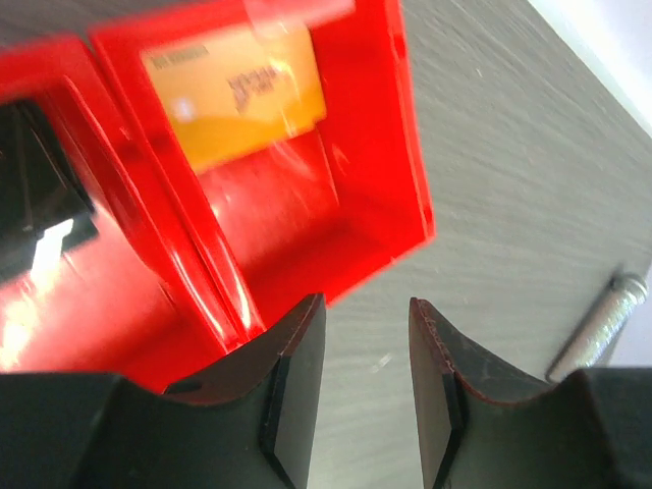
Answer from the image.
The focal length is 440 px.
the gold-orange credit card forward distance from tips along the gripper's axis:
114 mm
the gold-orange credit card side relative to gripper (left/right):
Left
